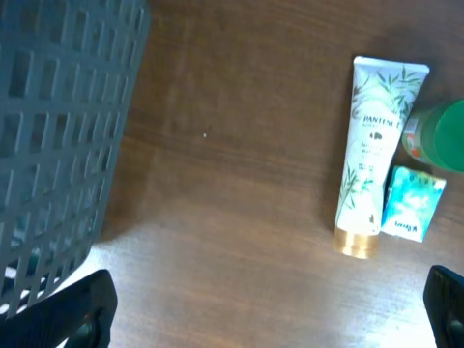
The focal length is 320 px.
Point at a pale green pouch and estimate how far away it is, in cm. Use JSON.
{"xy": [417, 188], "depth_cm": 33.5}
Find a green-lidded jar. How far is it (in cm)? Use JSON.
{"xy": [455, 133], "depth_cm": 27.3}
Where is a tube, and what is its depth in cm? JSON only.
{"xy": [389, 81], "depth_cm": 32.5}
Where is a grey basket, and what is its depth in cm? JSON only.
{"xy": [53, 49], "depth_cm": 19.6}
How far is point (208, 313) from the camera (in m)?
0.402
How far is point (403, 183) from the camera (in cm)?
33.7
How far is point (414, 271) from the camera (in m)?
0.382
